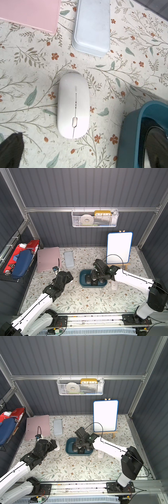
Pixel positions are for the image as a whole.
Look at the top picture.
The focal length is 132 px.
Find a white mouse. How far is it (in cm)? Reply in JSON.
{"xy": [73, 106], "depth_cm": 22.7}
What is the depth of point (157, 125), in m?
0.27
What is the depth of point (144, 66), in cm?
36.3
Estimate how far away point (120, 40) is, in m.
0.37
